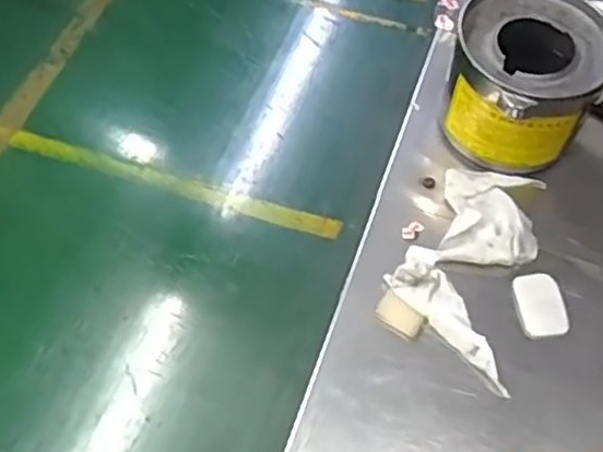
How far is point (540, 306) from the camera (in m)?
0.616
